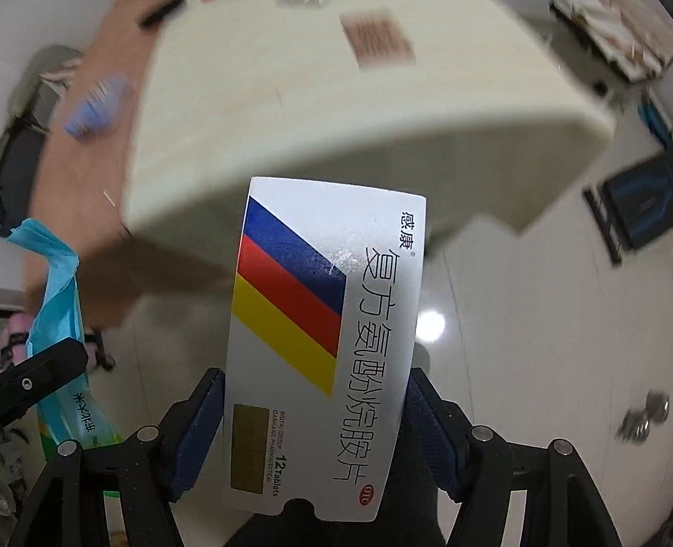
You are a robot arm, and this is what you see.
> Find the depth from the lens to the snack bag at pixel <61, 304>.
11.3 centimetres
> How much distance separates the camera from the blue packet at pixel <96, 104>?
24.2 centimetres
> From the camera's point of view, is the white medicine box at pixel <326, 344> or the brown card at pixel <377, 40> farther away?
the brown card
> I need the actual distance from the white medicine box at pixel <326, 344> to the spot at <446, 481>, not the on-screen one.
6.1 centimetres
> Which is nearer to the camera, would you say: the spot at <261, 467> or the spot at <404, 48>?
the spot at <261, 467>
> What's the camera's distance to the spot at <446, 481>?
6.5 centimetres
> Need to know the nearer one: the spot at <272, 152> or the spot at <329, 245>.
the spot at <329, 245>
